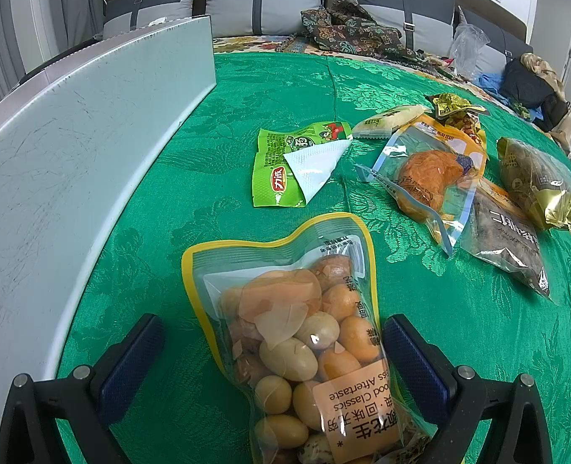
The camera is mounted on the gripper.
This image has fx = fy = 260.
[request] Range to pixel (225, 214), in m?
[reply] 0.148 m
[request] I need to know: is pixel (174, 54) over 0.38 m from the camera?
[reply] no
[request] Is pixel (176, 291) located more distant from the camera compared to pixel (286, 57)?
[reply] no
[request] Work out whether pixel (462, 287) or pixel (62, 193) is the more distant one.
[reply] pixel (462, 287)
